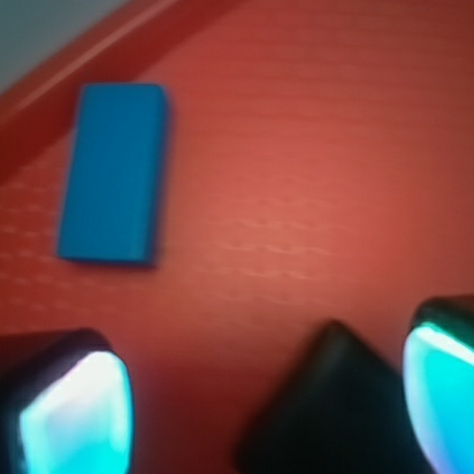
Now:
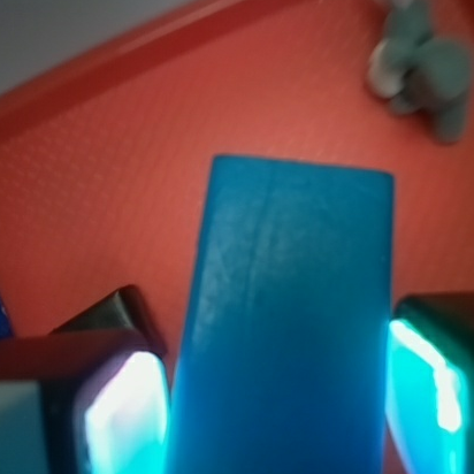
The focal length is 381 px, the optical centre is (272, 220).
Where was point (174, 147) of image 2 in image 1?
[292, 96]
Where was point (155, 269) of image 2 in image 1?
[329, 280]
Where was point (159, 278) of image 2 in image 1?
[340, 293]
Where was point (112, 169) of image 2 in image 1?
[205, 151]
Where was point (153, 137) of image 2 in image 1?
[256, 90]
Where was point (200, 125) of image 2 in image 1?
[320, 59]
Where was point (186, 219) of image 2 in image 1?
[350, 189]
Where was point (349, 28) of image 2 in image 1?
out of view
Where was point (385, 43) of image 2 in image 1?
out of view
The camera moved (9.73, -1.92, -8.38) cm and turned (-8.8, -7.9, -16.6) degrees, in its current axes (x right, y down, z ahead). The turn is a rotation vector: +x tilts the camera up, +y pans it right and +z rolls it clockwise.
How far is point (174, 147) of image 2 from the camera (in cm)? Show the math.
In image 1: (292, 96)
Lens distortion: small
Corrected for the turn = (292, 96) rotated by (8.8, 7.9, 16.6) degrees = (395, 44)
Parallax in x = 395 - 174 = 221 px
Pixels from centre = 395 - 272 = 123 px
Depth = (focal length * move right - pixels from centre * move ahead) / parallax = (381 * 9.73 - 123 * (-8.38)) / 221 = (3707.13 - (-1030.74)) / 221 = 4737.87 / 221 = 21.4 cm
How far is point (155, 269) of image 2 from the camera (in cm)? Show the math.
In image 1: (329, 280)
Lens distortion: small
Corrected for the turn = (329, 280) rotated by (8.8, 7.9, 16.6) degrees = (371, 244)
Parallax in x = 371 - 155 = 216 px
Pixels from centre = 371 - 272 = 99 px
Depth = (focal length * move right - pixels from centre * move ahead) / parallax = (381 * 9.73 - 99 * (-8.38)) / 216 = (3707.13 - (-829.62)) / 216 = 4536.75 / 216 = 21.0 cm
